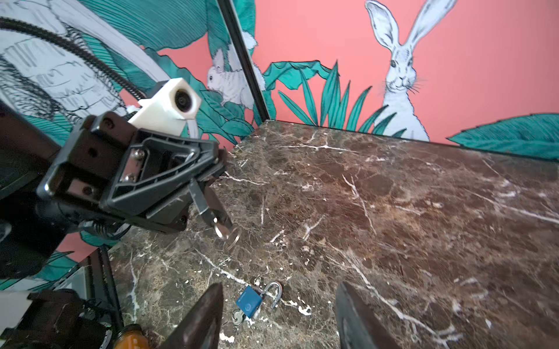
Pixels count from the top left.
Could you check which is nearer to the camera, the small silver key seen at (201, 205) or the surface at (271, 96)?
the small silver key seen at (201, 205)
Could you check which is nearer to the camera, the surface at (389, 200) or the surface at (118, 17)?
the surface at (389, 200)
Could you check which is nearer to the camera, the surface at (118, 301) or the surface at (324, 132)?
the surface at (118, 301)
